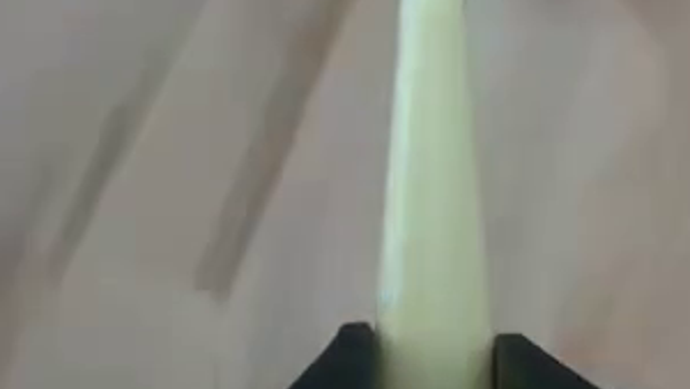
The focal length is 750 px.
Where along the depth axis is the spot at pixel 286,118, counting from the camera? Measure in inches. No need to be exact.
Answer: 9 in.
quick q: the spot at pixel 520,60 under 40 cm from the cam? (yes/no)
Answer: Yes.
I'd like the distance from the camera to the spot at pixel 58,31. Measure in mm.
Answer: 219 mm.
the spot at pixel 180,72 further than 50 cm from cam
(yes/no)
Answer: No.
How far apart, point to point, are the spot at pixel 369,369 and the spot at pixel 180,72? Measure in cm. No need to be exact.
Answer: 15 cm.
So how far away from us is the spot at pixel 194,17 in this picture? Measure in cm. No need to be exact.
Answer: 23 cm.
